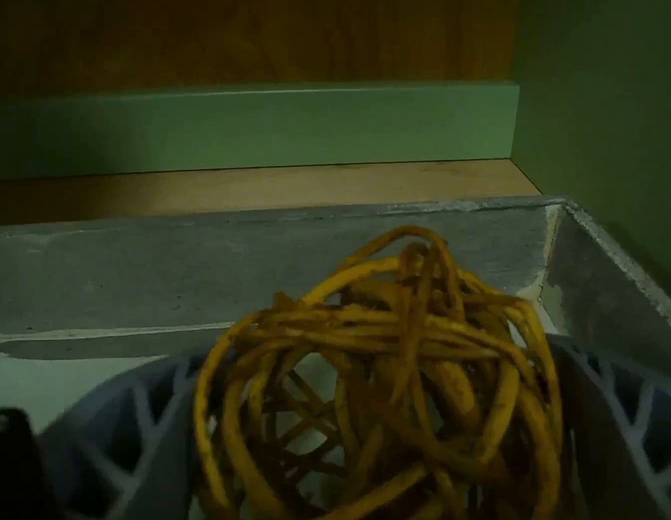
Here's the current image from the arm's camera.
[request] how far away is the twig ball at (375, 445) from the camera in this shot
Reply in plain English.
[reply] Approximately 8.3 centimeters.
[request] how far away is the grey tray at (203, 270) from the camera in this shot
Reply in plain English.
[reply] Approximately 17.4 centimeters.
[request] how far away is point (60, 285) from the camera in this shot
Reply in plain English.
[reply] Approximately 17.5 centimeters.
